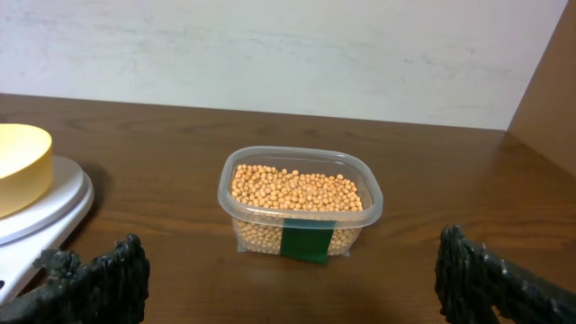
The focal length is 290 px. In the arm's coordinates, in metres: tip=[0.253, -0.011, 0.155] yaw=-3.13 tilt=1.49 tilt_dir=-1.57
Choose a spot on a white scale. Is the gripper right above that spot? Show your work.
White scale: at (39, 226)
Spot straight below the gripper: below the picture
Offset right in the picture ≈ -0.218 m
Offset up in the picture ≈ 0.137 m
Picture right, in the arm's axes = (cos(yaw), sin(yaw)) = (cos(-3.13), sin(-3.13)) = (-1.000, -0.012)
Picture up, in the arm's axes = (-sin(yaw), cos(yaw)) = (0.012, -1.000)
Move = offset right × picture right + offset up × picture up = -0.218 × (-1.000, -0.012) + 0.137 × (0.012, -1.000) = (0.220, -0.134) m
New position = tip + move = (0.253, -0.011) + (0.220, -0.134) = (0.473, -0.145) m
Length of the move = √(0.220² + (-0.134)²) = 0.258 m
Lined up (within 0.02 m)? 0.258 ≥ 0.02, so no
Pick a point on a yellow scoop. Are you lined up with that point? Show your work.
Yellow scoop: at (24, 139)
Spot straight below the gripper: below the picture
Offset right in the picture ≈ -0.271 m
Offset up in the picture ≈ 0.211 m
Picture right, in the arm's axes = (cos(yaw), sin(yaw)) = (cos(-3.13), sin(-3.13)) = (-1.000, -0.012)
Picture up, in the arm's axes = (-sin(yaw), cos(yaw)) = (0.012, -1.000)
Move = offset right × picture right + offset up × picture up = -0.271 × (-1.000, -0.012) + 0.211 × (0.012, -1.000) = (0.274, -0.208) m
New position = tip + move = (0.253, -0.011) + (0.274, -0.208) = (0.527, -0.219) m
Length of the move = √(0.274² + (-0.208)²) = 0.344 m
Lined up (within 0.02 m)? 0.344 ≥ 0.02, so no
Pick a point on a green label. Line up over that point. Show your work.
Green label: at (304, 244)
Spot straight below the gripper: below the picture
Offset right in the picture ≈ 0.029 m
Offset up in the picture ≈ 0.140 m
Picture right, in the arm's axes = (cos(yaw), sin(yaw)) = (cos(-3.13), sin(-3.13)) = (-1.000, -0.012)
Picture up, in the arm's axes = (-sin(yaw), cos(yaw)) = (0.012, -1.000)
Move = offset right × picture right + offset up × picture up = 0.029 × (-1.000, -0.012) + 0.140 × (0.012, -1.000) = (-0.027, -0.140) m
New position = tip + move = (0.253, -0.011) + (-0.027, -0.140) = (0.226, -0.151) m
Length of the move = √((-0.027)² + (-0.140)²) = 0.143 m
Lined up before moving (within 0.02 m)? 0.143 ≥ 0.02, so no
